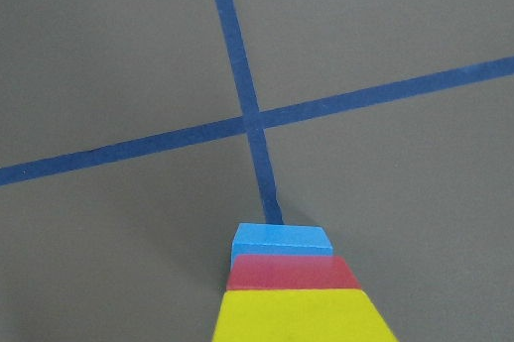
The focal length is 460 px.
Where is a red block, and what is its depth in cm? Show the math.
Location: (253, 272)
Edges: (231, 272), (351, 272)
Apparent size = 351 − 231 = 120 px
Real size ≈ 4.9 cm
Distance from the camera = focal length × real size / apparent size = 460 × 4.9 / 120 = 18.8 cm
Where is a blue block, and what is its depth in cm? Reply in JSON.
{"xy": [260, 239], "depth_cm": 22.9}
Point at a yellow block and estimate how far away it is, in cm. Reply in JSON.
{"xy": [280, 340], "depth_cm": 13.0}
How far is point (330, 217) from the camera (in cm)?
26.7
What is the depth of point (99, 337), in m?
0.274
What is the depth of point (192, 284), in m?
0.271
